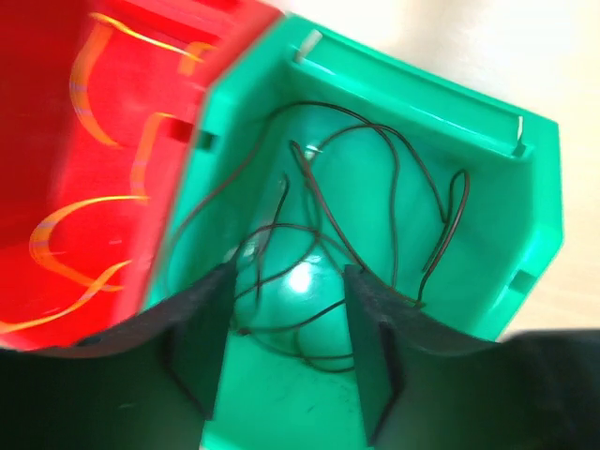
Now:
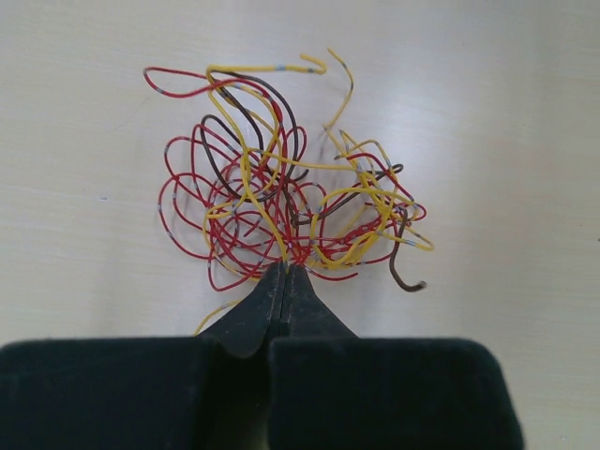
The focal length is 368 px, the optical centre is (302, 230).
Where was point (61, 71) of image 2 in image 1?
out of view
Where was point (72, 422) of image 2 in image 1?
on the gripper
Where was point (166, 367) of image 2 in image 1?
on the gripper
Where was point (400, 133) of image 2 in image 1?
out of view
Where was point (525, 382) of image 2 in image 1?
out of view
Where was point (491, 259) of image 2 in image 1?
out of view
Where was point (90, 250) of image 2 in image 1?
out of view
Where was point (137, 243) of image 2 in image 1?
out of view
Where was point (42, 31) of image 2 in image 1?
out of view
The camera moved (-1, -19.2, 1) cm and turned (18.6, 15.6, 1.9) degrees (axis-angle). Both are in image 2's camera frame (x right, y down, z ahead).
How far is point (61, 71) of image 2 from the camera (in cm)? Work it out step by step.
In image 1: out of view, so can't triangulate
Depth by eye ≈ 20.7 cm
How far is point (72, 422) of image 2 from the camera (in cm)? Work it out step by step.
In image 1: it moves with the camera, so can't triangulate
Depth by eye ≈ 3.0 cm
